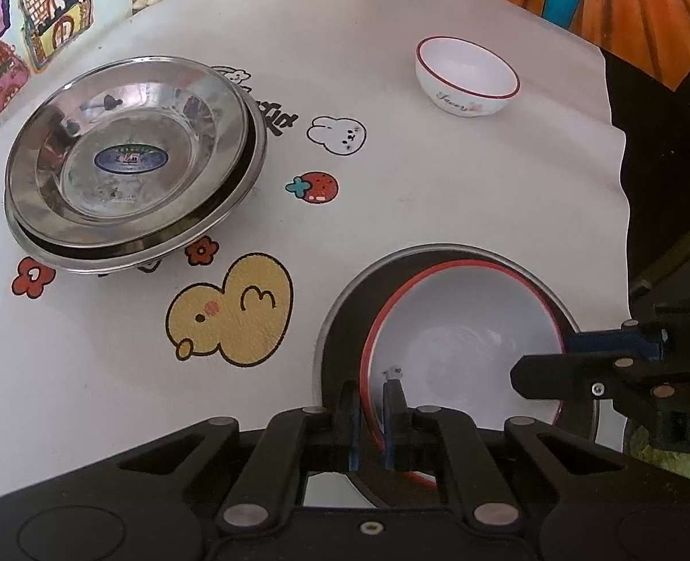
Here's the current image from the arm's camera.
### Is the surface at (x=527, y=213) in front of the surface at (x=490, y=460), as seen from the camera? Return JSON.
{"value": false}

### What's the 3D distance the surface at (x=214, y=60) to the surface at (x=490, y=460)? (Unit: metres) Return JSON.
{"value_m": 0.357}

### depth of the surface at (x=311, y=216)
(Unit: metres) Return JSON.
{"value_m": 0.252}

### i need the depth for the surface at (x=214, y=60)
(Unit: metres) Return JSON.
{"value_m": 0.318}

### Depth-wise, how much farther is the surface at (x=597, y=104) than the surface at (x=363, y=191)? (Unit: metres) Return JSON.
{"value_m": 0.120}

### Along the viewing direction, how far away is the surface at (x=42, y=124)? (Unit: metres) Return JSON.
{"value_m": 0.219}

